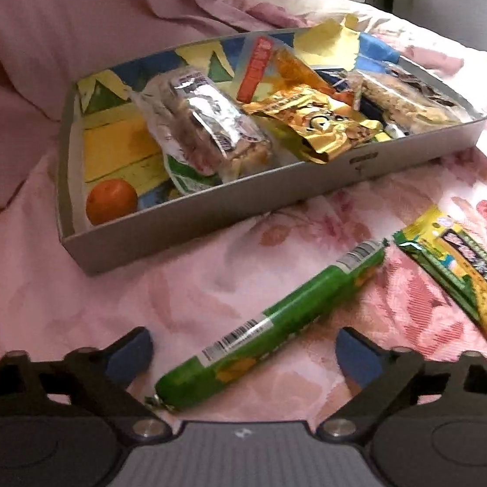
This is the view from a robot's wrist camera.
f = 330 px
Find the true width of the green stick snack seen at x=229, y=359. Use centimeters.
1.7 cm.
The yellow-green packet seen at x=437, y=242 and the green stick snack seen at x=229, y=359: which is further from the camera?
The yellow-green packet.
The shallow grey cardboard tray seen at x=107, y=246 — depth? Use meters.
0.165 m.
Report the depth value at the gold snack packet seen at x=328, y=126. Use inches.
6.9 in.
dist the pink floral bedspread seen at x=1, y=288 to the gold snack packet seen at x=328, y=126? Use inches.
8.8 in.
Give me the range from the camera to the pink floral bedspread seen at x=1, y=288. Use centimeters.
15.9 cm.
